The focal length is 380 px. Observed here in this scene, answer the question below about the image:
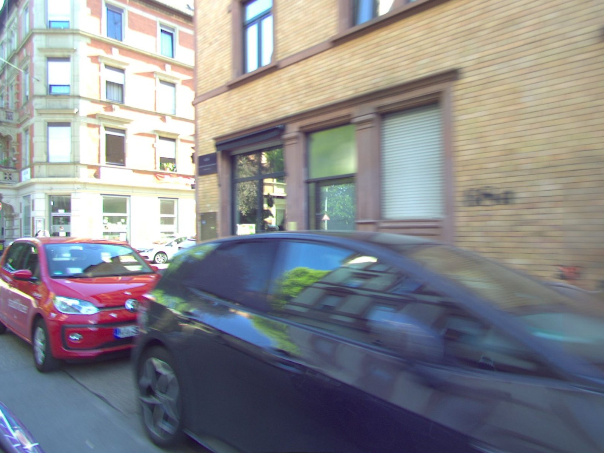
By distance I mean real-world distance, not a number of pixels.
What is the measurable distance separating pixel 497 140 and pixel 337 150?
12.8 feet

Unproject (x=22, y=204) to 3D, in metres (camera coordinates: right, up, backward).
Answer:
(-16.07, 1.23, -21.53)

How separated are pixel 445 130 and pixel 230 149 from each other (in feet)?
16.9

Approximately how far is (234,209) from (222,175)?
33.2 inches

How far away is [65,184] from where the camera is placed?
1978cm

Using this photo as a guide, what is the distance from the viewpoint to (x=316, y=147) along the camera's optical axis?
7.91 m

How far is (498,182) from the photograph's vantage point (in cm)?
522

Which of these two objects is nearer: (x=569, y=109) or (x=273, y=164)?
(x=569, y=109)

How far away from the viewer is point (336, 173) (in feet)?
27.8

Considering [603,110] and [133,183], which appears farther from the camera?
[133,183]

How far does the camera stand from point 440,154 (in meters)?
5.85

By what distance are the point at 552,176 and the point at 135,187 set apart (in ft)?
70.1

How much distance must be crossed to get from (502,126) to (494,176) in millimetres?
652

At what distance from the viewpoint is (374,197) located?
253 inches

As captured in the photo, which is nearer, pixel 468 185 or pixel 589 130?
pixel 589 130

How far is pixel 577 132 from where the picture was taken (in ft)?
15.2

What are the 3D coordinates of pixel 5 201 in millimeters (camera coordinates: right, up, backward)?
(-17261, 1426, -21825)

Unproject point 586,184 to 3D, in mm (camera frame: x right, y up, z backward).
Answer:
(3401, 483, -4531)

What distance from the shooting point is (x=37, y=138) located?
19928 mm

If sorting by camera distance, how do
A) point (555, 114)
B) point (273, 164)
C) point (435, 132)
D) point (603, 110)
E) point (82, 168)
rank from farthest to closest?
point (82, 168) > point (273, 164) > point (435, 132) > point (555, 114) > point (603, 110)

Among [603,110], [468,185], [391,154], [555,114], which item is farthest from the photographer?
[391,154]

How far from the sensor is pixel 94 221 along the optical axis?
20.4m

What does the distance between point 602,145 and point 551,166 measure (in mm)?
529
